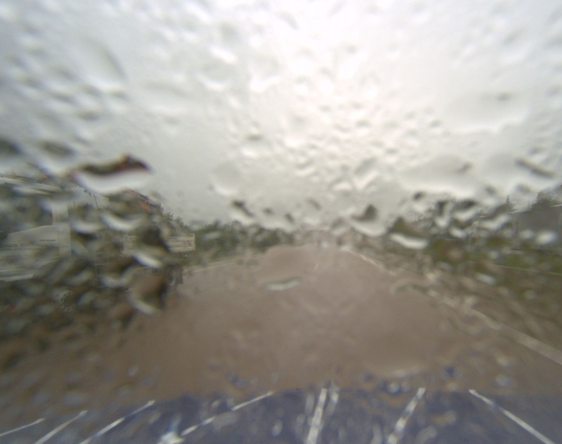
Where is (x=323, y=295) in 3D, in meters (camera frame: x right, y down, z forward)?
(1.30, 2.19, 8.30)

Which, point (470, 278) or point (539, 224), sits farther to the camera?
point (539, 224)

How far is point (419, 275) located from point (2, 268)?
1187cm

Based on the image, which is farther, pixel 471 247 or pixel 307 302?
pixel 471 247

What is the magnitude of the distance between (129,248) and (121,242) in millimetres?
286

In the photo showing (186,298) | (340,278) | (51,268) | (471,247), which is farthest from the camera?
(471,247)

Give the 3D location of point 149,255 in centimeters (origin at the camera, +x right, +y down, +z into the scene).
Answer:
(-374, 103, 915)

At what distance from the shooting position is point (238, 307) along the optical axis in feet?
25.5

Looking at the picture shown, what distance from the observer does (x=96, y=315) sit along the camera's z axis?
7253mm

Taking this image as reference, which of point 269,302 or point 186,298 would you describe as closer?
point 269,302

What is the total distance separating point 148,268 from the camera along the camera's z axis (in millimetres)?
9342

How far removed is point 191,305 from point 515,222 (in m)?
26.3

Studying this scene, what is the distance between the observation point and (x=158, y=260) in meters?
10.8

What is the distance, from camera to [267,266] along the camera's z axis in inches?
805

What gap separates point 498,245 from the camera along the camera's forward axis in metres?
22.9

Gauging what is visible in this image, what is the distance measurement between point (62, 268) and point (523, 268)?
10.3 m

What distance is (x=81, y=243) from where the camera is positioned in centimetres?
714

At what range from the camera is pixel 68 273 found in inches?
260

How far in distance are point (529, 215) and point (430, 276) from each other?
56.9ft

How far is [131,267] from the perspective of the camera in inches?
335

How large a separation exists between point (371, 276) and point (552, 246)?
16138 millimetres

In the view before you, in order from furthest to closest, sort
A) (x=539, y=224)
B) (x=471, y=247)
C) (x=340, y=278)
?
(x=471, y=247)
(x=539, y=224)
(x=340, y=278)

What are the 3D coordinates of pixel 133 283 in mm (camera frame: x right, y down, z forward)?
(-3814, 1670, 8265)
